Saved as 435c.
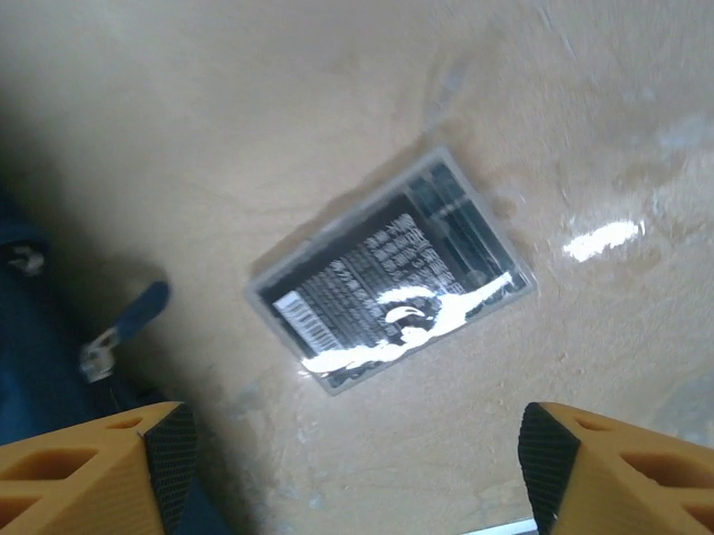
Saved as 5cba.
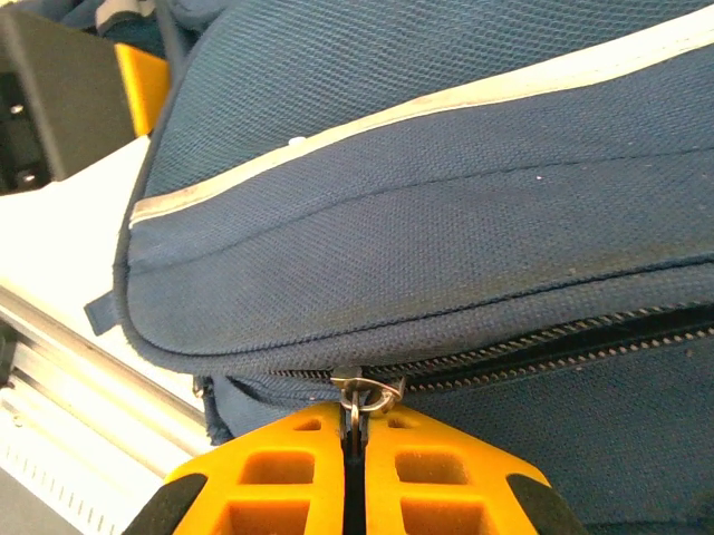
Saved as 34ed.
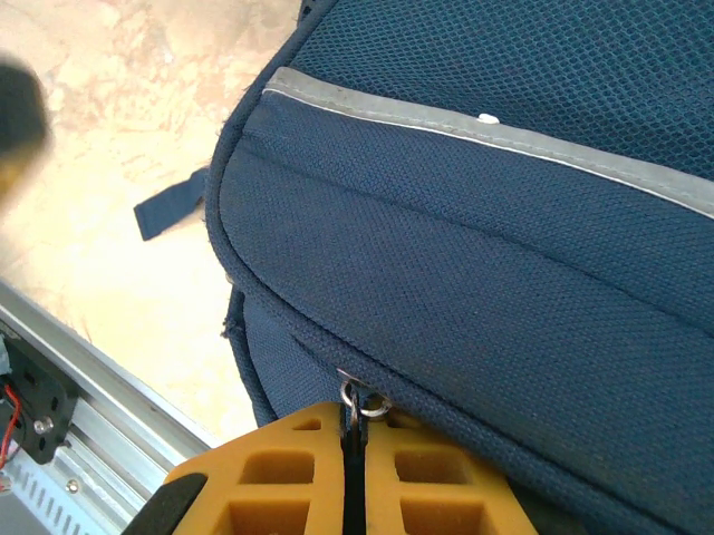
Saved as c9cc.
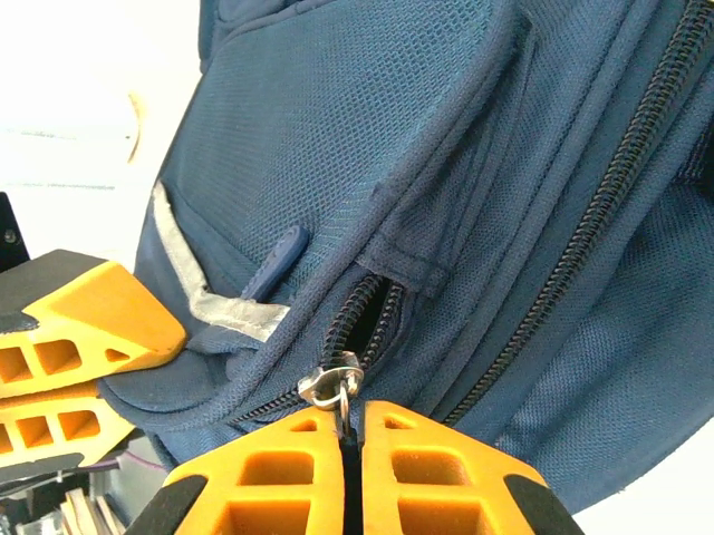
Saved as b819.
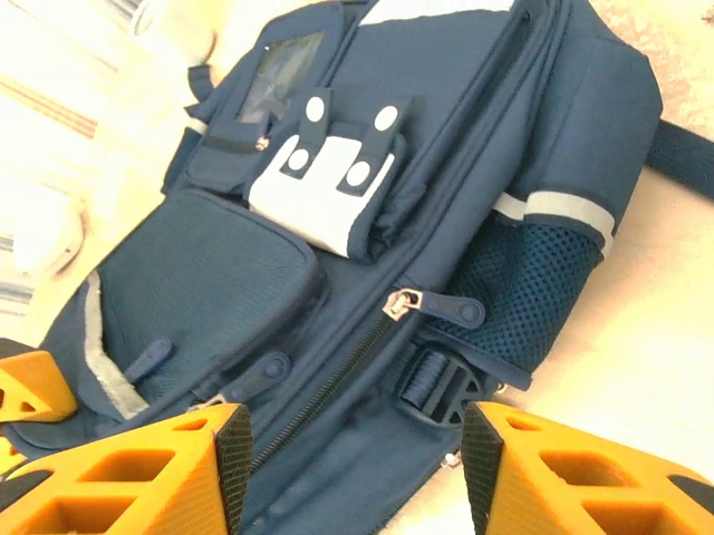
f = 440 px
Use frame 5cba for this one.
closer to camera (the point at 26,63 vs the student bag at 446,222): student bag at 446,222
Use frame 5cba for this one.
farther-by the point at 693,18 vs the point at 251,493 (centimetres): 3.7
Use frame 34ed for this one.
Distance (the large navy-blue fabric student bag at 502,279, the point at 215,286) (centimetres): 22.9
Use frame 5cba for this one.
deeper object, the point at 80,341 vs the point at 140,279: point at 80,341
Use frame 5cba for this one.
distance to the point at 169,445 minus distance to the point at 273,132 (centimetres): 19.2
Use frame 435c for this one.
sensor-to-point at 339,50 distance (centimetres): 13.3
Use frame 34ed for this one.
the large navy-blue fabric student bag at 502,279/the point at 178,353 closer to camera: large navy-blue fabric student bag at 502,279
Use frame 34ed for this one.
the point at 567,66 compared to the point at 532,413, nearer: point at 532,413
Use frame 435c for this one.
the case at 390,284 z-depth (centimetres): 15.7
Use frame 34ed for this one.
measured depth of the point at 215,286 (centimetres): 27.5
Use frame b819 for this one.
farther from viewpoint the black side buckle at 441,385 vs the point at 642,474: black side buckle at 441,385
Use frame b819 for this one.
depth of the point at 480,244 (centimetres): 21.6
